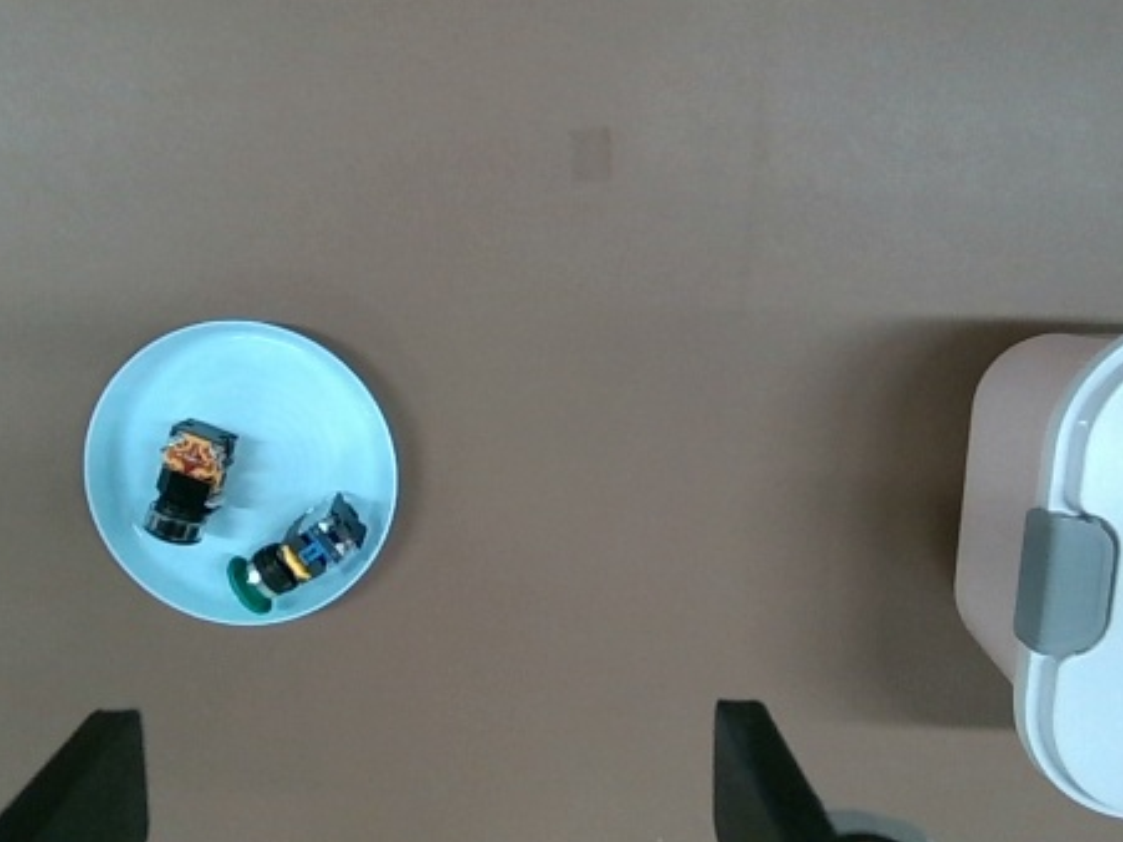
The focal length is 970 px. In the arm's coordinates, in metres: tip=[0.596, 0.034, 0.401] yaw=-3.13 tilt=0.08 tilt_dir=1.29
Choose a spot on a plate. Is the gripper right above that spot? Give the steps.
Plate: pixel (275, 409)
Spot straight below the gripper: (495, 351)
Gap right in the picture ≈ -0.131 m
Gap up in the picture ≈ -0.032 m
Picture right, in the arm's axes = (cos(yaw), sin(yaw)) = (cos(-3.13), sin(-3.13)) = (-1.000, -0.012)
Picture up, in the arm's axes = (-sin(yaw), cos(yaw)) = (0.012, -1.000)
Move = gap right × picture right + gap up × picture up = -0.131 × (-1.000, -0.012) + (-0.032) × (0.012, -1.000) = (0.131, 0.034) m
New position = tip + move = (0.596, 0.034) + (0.131, 0.034) = (0.727, 0.068) m
Length of the move = √(0.131² + 0.034²) = 0.135 m
Lined up (within 0.02 m)? 0.135 ≥ 0.02, so no
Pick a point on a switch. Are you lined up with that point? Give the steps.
Switch: pixel (190, 479)
Spot straight below the gripper: (495, 351)
Gap right in the picture ≈ -0.175 m
Gap up in the picture ≈ -0.067 m
Picture right, in the arm's axes = (cos(yaw), sin(yaw)) = (cos(-3.13), sin(-3.13)) = (-1.000, -0.012)
Picture up, in the arm's axes = (-sin(yaw), cos(yaw)) = (0.012, -1.000)
Move = gap right × picture right + gap up × picture up = -0.175 × (-1.000, -0.012) + (-0.067) × (0.012, -1.000) = (0.174, 0.069) m
New position = tip + move = (0.596, 0.034) + (0.174, 0.069) = (0.770, 0.103) m
Length of the move = √(0.174² + 0.069²) = 0.187 m
Lined up (within 0.02 m)? 0.187 ≥ 0.02, so no
